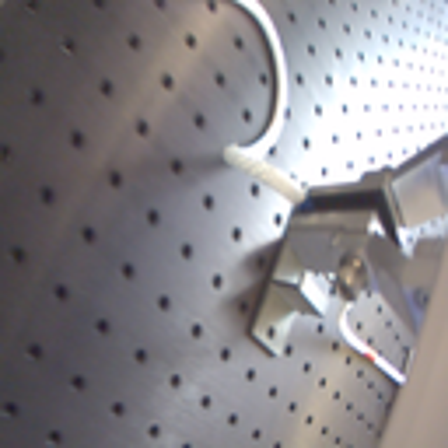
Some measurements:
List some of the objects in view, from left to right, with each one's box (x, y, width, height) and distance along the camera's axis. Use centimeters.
- white rope: [224, 0, 80, 203], 18.6 cm
- white rope: [340, 304, 66, 81], 29.5 cm

